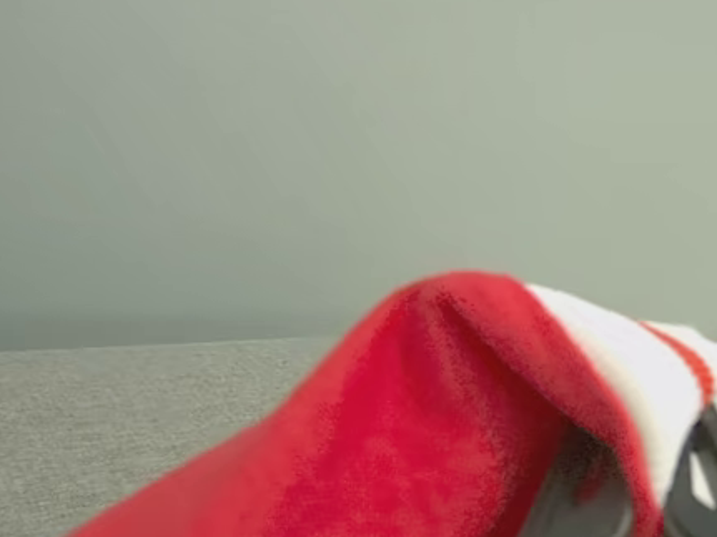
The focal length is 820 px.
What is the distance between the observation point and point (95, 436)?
312 millimetres

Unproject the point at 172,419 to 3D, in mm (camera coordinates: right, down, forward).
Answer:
(-67, 58, 331)

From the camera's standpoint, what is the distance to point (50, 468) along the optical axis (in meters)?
0.295

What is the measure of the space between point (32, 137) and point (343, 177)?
0.660 ft

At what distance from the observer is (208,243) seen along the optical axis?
65.6 cm

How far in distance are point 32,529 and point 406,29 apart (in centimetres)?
42.2

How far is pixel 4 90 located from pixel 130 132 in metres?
0.070

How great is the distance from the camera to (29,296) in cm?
63.4

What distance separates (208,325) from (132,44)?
240mm

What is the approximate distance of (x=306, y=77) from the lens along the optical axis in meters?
0.591

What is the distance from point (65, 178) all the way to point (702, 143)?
0.545 metres

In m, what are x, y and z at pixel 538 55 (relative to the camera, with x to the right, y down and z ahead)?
(0.138, -0.167, 0.639)

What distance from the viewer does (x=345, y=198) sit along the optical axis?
0.672 m

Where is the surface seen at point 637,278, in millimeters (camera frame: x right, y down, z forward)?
(308, 7, 876)

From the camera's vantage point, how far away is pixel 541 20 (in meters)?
0.620

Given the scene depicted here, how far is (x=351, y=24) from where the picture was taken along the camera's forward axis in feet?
1.893

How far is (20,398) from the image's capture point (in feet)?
1.048
